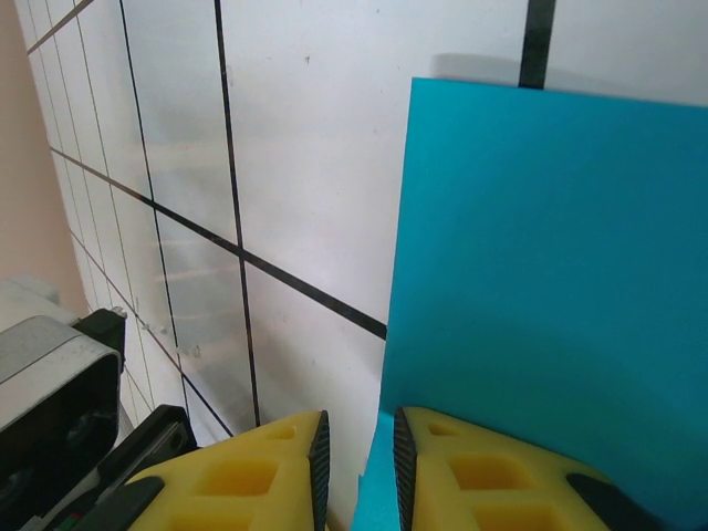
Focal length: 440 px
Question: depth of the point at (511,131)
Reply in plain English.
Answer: The camera sees the point at (511,131) at a depth of 2.4 in.

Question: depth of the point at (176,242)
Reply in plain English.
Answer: The camera sees the point at (176,242) at a depth of 8.2 in.

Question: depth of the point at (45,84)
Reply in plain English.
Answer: The camera sees the point at (45,84) at a depth of 16.8 in.

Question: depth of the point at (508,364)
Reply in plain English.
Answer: The camera sees the point at (508,364) at a depth of 2.7 in.

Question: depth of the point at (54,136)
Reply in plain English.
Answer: The camera sees the point at (54,136) at a depth of 18.3 in.

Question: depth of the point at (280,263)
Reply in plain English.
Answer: The camera sees the point at (280,263) at a depth of 5.1 in.

